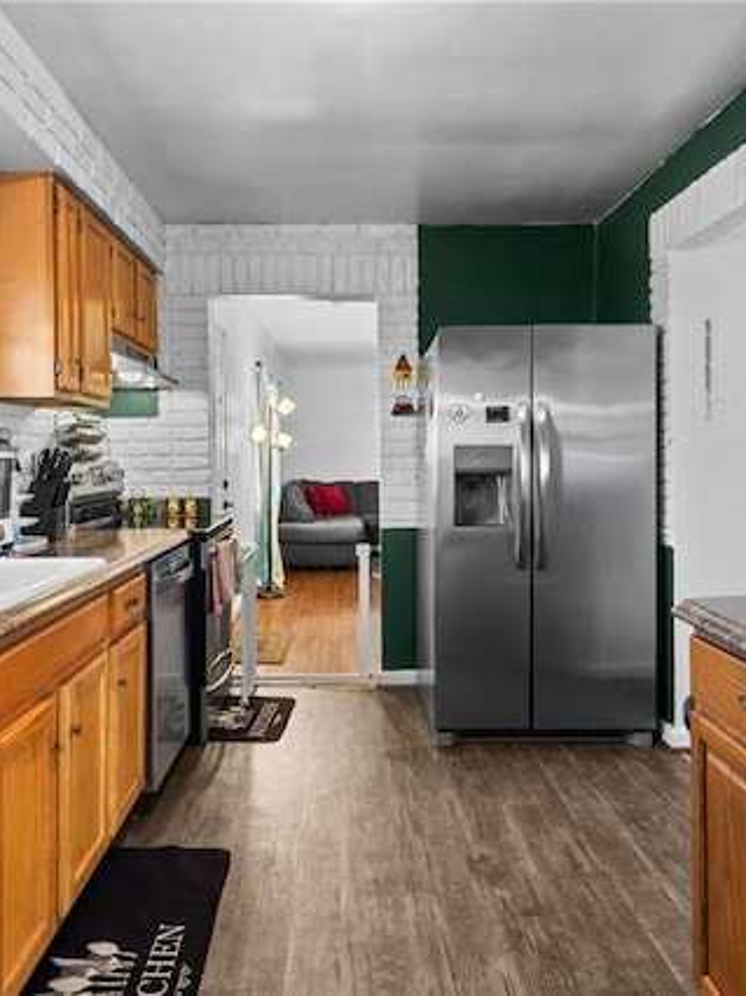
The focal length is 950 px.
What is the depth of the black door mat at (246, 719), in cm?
431.1
